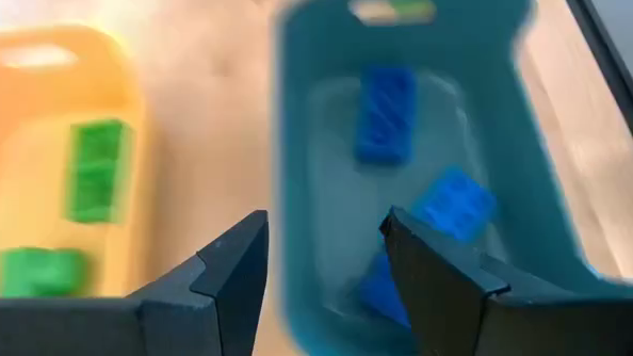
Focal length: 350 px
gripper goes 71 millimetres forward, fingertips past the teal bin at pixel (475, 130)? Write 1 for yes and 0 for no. 0
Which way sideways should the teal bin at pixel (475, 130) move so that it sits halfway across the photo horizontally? left
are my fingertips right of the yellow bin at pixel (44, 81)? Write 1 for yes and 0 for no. 1
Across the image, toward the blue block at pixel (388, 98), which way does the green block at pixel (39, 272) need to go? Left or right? right
